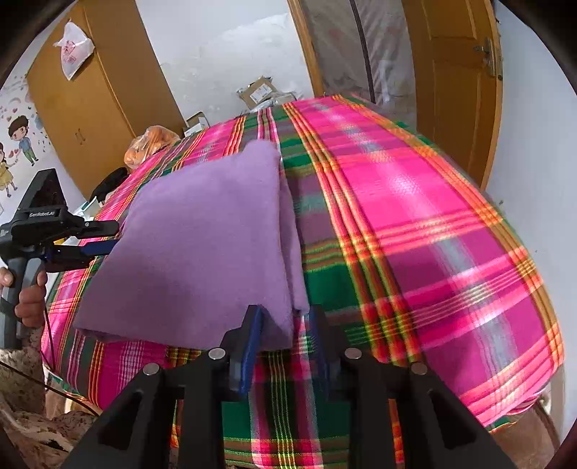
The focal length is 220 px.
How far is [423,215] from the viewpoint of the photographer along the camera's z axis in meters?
0.166

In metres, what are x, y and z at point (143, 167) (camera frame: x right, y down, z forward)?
(-0.457, -0.276, 0.562)

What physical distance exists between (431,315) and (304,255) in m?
0.104

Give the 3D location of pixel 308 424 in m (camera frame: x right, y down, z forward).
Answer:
(0.012, 0.093, 0.094)

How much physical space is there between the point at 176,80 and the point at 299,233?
166.5cm

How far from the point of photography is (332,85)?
1.273 meters

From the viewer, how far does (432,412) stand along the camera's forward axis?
4.3cm

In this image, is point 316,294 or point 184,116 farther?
point 184,116

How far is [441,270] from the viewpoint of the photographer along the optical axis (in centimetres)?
13.1

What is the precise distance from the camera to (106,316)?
0.391 ft

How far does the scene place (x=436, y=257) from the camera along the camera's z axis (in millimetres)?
139

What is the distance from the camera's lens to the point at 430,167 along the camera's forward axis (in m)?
0.208

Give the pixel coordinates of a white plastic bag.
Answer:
(74,49)

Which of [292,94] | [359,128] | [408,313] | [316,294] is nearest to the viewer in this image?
[408,313]

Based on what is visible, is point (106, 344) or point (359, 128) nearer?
point (106, 344)

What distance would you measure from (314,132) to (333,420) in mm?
386

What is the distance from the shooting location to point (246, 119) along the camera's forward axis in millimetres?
537

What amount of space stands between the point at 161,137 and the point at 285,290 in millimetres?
1006
